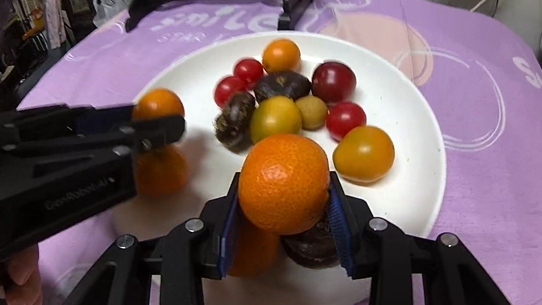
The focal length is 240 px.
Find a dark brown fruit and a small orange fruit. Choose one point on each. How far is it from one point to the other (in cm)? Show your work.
Dark brown fruit: pixel (291, 84), depth ≈ 20.2 cm
Small orange fruit: pixel (285, 176), depth ≈ 9.2 cm
Gap in the image plane ≈ 5.0 cm
Depth gap = 20.2 - 9.2 = 11.0 cm
Distance = √(gap in the image plane² + depth gap²) = √(5.0² + 11.0²) = 12.1 cm
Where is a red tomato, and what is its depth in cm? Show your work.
Pixel: (344, 117)
Edge pixels: (327, 129), (361, 107)
Span in pixels = √((361 - 327)² + (129 - 107)²) = 40 px
Physical span ≈ 3.0 cm
Distance = focal length × physical span / span in pixels = 240 × 3.0 / 40 = 18.0 cm
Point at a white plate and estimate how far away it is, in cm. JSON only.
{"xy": [289, 294], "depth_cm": 10.6}
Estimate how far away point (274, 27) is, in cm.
32.8
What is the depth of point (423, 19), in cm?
30.8
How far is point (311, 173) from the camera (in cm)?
9.5
